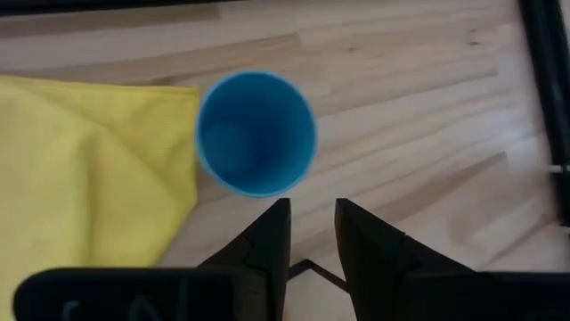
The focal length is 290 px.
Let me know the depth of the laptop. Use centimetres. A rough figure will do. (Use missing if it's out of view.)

missing

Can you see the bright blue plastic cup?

Yes

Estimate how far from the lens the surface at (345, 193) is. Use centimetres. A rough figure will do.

32

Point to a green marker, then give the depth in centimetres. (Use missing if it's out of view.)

missing

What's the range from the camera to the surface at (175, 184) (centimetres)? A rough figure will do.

24

